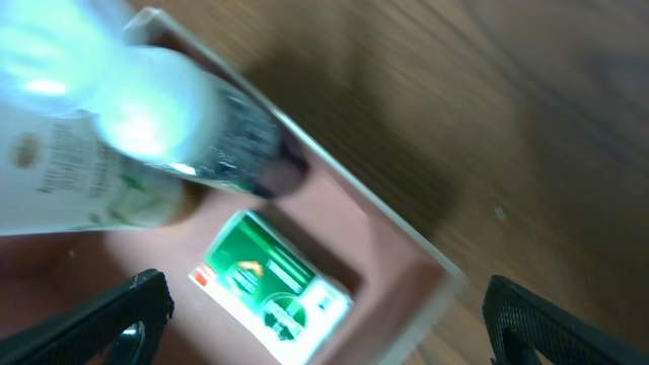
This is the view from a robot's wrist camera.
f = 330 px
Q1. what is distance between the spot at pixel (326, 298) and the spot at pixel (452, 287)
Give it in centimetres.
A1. Around 8.0 cm.

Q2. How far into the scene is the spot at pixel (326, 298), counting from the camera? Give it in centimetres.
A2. Around 19.1 cm.

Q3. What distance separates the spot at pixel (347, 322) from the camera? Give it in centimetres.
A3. Around 21.6 cm.

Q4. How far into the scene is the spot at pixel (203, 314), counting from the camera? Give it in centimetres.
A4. Around 22.4 cm.

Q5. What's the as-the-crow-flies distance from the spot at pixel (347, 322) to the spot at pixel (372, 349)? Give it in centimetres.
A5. Around 6.0 cm.

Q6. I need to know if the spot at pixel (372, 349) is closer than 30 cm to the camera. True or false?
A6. True.

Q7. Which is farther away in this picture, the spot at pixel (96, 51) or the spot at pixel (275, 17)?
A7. The spot at pixel (275, 17).

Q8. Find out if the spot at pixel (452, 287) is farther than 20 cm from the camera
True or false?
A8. False.

